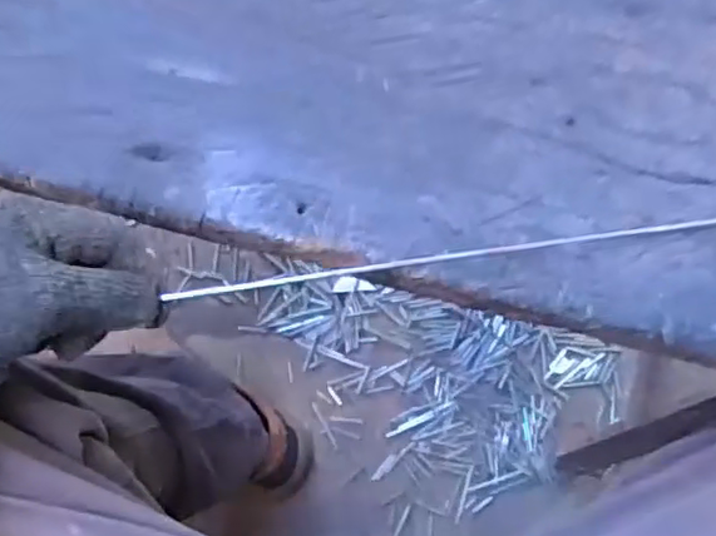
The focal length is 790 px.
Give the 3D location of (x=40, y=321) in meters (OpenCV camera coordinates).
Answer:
(-0.135, 0.023, 0.320)

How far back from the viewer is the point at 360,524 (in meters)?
0.779

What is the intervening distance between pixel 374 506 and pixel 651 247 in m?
0.456

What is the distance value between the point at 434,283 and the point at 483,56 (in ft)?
0.425

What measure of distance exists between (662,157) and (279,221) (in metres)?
0.204

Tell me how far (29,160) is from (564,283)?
28.9 cm

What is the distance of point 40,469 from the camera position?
351 millimetres

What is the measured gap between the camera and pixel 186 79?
1.390ft

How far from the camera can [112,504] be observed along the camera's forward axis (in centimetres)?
36.3

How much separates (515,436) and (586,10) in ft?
1.536

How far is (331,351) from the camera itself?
2.638 feet

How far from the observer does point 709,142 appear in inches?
17.27

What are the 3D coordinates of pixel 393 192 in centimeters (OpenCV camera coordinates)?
(1.6, -3.9, 42.2)

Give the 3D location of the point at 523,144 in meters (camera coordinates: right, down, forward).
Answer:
(0.086, -0.064, 0.435)

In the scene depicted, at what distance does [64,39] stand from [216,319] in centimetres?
42.6

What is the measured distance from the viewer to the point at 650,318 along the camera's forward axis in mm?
417

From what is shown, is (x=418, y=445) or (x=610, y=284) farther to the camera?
(x=418, y=445)

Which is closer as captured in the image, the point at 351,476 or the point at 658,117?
the point at 658,117

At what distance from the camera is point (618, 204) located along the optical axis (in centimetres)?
43.4

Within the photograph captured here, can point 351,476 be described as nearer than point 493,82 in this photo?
No

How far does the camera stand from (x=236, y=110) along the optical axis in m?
0.423
